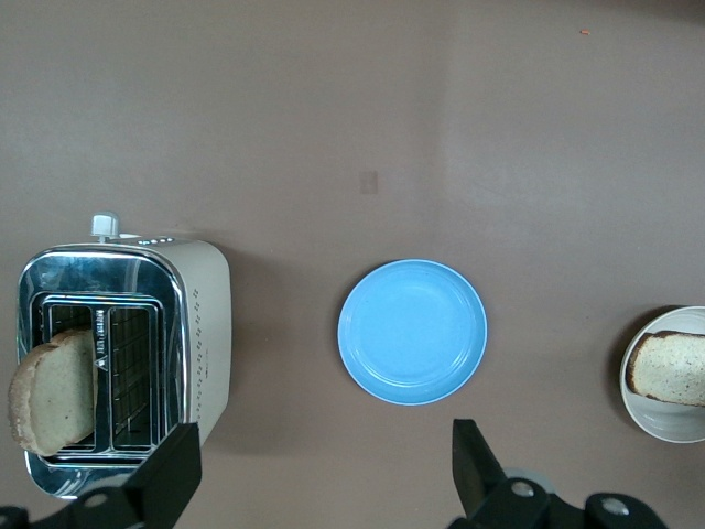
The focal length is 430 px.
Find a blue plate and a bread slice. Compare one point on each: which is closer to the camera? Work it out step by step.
Blue plate: pixel (412, 325), depth: about 58.0 cm
Bread slice: pixel (52, 386), depth: about 36.9 cm
Comparison: 36.9 < 58.0
Closer: bread slice
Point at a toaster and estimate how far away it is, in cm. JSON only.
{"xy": [150, 294], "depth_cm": 38.4}
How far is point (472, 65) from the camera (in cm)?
54.9
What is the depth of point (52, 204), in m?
0.546
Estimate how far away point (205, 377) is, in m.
0.448
